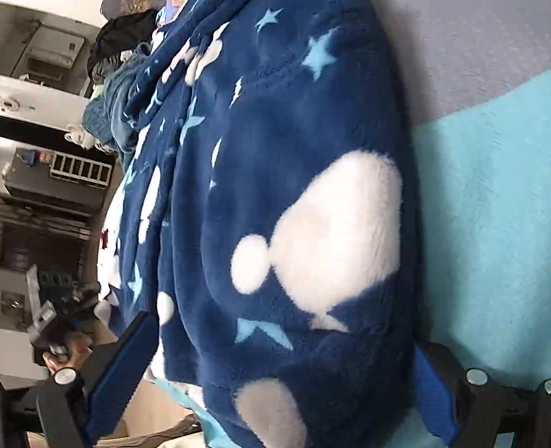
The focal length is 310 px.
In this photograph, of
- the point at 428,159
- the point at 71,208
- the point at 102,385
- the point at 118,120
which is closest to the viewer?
the point at 102,385

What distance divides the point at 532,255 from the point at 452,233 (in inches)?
1.28

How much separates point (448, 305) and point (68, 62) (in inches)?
156.94

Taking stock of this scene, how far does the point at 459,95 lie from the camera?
0.10 meters

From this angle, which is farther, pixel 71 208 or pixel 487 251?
pixel 71 208

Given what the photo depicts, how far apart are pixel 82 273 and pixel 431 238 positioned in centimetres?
482.4

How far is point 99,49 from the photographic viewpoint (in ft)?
3.71

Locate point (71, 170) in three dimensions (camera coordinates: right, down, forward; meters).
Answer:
(-2.616, -0.701, 3.288)

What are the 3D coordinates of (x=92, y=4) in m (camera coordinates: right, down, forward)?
(-1.056, -1.292, 1.210)

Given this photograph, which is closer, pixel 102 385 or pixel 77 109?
pixel 102 385

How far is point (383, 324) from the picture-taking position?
0.300 ft

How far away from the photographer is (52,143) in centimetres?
291.1

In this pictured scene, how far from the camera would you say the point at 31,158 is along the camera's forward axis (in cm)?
297.6

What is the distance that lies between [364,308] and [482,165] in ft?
0.22

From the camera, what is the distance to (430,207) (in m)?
0.11

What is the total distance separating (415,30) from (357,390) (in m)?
0.16

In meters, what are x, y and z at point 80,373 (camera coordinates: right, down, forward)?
(-0.061, 0.047, 0.074)

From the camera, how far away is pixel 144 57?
0.95m

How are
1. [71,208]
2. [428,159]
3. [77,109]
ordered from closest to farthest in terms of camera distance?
[428,159] → [77,109] → [71,208]

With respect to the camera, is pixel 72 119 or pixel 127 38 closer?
pixel 127 38

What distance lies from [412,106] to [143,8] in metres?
1.50

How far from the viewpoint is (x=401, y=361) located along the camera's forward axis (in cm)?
9.6

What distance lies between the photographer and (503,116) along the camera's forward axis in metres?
0.09
